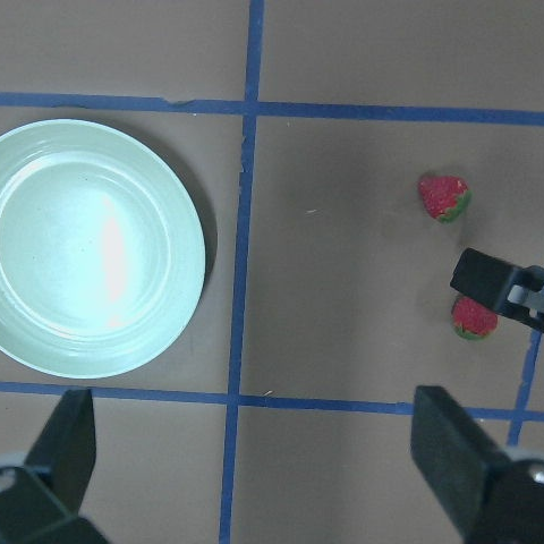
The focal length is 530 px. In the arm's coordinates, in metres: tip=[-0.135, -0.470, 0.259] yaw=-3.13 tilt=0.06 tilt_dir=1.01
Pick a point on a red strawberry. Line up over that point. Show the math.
Red strawberry: at (445, 193)
Spot straight below the gripper: (247, 236)
Offset right in the image ≈ 0.137 m
Offset up in the image ≈ 0.034 m
Image right, in the arm's axes = (cos(yaw), sin(yaw)) = (cos(-3.13), sin(-3.13)) = (-1.000, -0.012)
Image up, in the arm's axes = (-sin(yaw), cos(yaw)) = (0.012, -1.000)
Move = offset right × image right + offset up × image up = 0.137 × (-1.000, -0.012) + 0.034 × (0.012, -1.000) = (-0.137, -0.036) m
New position = tip + move = (-0.135, -0.470) + (-0.137, -0.036) = (-0.272, -0.506) m
Length of the move = √((-0.137)² + (-0.036)²) = 0.142 m
Lined up before the move (within 0.02 m)? 0.142 ≥ 0.02, so no
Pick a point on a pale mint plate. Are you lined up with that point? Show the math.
Pale mint plate: at (75, 248)
Spot straight below the gripper: (247, 236)
Offset right in the image ≈ -0.132 m
Offset up in the image ≈ -0.007 m
Image right, in the arm's axes = (cos(yaw), sin(yaw)) = (cos(-3.13), sin(-3.13)) = (-1.000, -0.012)
Image up, in the arm's axes = (-sin(yaw), cos(yaw)) = (0.012, -1.000)
Move = offset right × image right + offset up × image up = -0.132 × (-1.000, -0.012) + (-0.007) × (0.012, -1.000) = (0.132, 0.009) m
New position = tip + move = (-0.135, -0.470) + (0.132, 0.009) = (-0.003, -0.461) m
Length of the move = √(0.132² + 0.009²) = 0.132 m
Lined up (within 0.02 m)? 0.132 ≥ 0.02, so no
